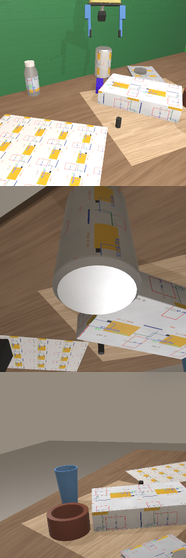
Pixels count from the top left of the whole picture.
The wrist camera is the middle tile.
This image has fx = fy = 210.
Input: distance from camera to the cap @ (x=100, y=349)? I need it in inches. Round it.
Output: 18 in
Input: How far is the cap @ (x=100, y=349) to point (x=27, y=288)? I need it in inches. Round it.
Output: 9 in
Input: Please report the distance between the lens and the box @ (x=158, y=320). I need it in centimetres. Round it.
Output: 32 cm
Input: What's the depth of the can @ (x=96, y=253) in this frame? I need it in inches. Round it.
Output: 5 in
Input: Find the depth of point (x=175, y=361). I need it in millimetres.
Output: 586 mm
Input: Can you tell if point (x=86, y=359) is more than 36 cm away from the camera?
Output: yes
